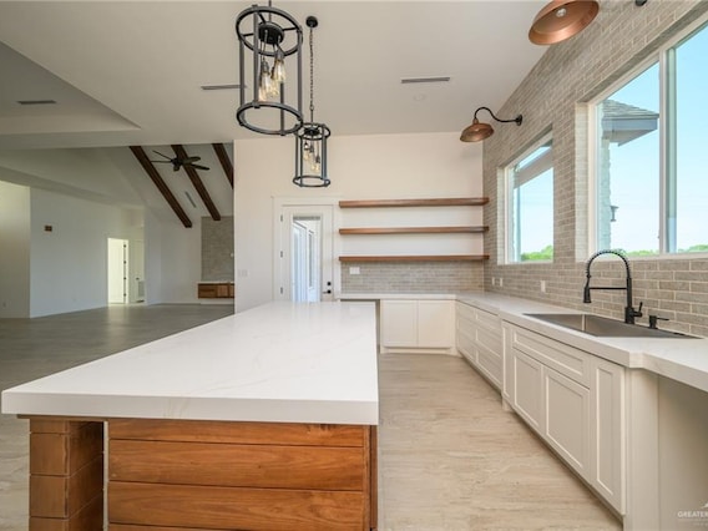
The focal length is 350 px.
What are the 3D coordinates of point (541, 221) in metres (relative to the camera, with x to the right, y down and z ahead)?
(1.86, -0.44, 3.48)

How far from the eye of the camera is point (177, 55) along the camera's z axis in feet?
10.5

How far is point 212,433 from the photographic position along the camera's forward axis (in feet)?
2.92

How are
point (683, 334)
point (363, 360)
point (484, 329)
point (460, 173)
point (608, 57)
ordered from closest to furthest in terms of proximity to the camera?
point (363, 360) → point (683, 334) → point (608, 57) → point (484, 329) → point (460, 173)

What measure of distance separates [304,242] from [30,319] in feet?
22.0

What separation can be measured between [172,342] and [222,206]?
374 inches

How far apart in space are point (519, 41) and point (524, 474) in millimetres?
3311

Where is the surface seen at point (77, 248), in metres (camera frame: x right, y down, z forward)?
(-7.31, -0.45, 9.13)

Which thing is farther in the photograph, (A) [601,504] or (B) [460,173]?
(B) [460,173]

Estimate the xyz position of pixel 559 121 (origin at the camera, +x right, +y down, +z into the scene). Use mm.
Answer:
(1714, -1205, 2932)

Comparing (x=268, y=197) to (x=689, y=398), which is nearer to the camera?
(x=689, y=398)

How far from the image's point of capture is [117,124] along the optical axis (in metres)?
4.91

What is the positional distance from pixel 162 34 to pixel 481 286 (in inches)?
181

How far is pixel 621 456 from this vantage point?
4.93 ft

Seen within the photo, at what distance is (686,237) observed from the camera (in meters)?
1.85

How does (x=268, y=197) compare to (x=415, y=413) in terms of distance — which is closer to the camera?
(x=415, y=413)

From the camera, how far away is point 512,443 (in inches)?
91.6

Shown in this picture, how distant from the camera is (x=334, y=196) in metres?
5.17

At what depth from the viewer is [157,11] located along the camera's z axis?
2.63 m

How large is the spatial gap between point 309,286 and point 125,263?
338 inches

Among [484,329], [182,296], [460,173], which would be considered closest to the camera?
[484,329]

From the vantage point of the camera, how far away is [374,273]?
17.0 feet

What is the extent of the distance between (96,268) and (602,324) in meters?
11.6
